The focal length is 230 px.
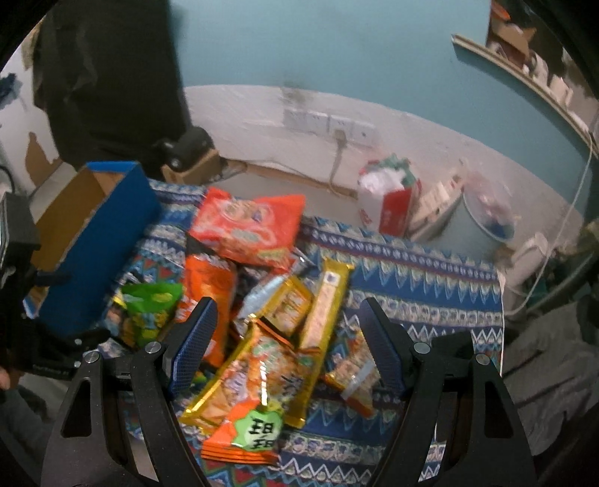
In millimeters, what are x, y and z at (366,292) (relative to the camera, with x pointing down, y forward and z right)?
(69, 309, 108)

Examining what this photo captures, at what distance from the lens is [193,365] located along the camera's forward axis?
0.078 m

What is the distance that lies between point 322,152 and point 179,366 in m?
0.886

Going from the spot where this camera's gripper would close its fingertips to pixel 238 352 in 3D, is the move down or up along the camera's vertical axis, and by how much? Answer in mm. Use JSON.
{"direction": "down", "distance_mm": 84}

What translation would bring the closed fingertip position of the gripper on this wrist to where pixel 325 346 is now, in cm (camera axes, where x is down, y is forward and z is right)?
(8.1, 11.3, 4.0)

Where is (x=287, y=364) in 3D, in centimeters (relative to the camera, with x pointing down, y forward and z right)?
(11.1, 19.1, -0.2)

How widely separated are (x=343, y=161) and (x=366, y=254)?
61.1 cm

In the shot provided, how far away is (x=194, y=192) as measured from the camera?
0.400 m

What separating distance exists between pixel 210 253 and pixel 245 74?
2.530ft

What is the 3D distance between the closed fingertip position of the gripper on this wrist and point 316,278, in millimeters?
199

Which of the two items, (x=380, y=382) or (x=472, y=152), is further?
(x=472, y=152)

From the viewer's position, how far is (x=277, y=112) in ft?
2.549

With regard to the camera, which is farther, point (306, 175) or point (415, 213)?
point (306, 175)

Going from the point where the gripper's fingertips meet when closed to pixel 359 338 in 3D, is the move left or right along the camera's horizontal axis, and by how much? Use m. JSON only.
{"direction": "right", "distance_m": 0.086}

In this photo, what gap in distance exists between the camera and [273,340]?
0.205m

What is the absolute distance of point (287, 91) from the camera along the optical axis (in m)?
0.692

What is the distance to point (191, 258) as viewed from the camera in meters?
0.246

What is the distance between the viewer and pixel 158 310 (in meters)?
0.225

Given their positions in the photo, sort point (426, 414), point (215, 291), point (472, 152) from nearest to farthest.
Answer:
point (426, 414) → point (215, 291) → point (472, 152)

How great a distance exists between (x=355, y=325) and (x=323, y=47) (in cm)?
75.4

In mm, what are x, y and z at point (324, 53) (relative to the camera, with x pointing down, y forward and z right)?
(-590, 537, 109)

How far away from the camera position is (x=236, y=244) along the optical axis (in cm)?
29.2

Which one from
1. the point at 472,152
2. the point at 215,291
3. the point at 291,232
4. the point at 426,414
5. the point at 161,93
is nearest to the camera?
the point at 426,414

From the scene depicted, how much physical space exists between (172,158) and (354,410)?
1020 mm

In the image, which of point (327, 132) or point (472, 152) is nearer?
point (472, 152)

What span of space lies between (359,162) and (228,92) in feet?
1.946

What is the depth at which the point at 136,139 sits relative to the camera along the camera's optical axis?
2.360ft
